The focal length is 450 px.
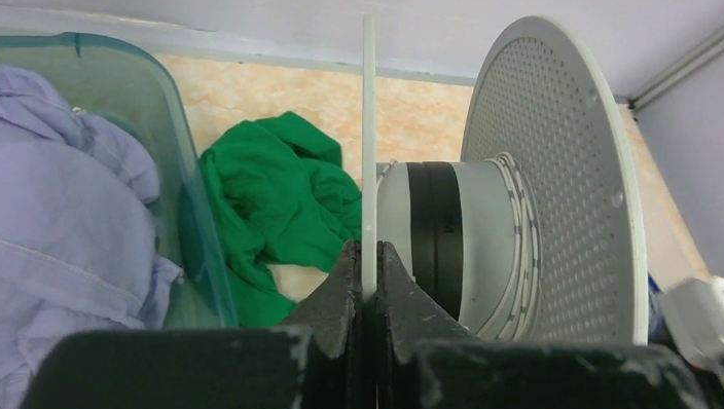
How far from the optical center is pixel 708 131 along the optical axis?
77.6cm

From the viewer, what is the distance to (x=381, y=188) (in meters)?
0.164

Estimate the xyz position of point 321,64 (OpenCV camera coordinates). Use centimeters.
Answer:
(-5.7, -19.6, 61.7)

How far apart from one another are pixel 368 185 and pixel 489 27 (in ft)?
2.015

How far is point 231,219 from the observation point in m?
0.392

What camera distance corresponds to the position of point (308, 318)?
0.277ft

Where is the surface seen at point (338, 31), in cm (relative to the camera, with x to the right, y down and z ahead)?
(-3.1, -23.7, 60.2)

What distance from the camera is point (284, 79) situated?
1.900 feet

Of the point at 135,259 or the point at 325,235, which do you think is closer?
the point at 135,259

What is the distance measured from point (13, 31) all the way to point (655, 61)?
0.974 m

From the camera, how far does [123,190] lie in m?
0.397

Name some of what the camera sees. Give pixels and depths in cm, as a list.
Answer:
- bin (175, 144): 40.9 cm
- spool (556, 184): 13.7 cm

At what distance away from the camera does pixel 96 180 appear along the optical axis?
386 millimetres

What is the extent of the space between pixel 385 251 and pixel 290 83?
19.34 inches

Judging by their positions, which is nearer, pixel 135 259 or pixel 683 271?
pixel 135 259

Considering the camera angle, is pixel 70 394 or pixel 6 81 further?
pixel 6 81

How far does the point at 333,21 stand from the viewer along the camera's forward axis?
58.5 cm

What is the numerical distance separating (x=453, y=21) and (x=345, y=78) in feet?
0.571
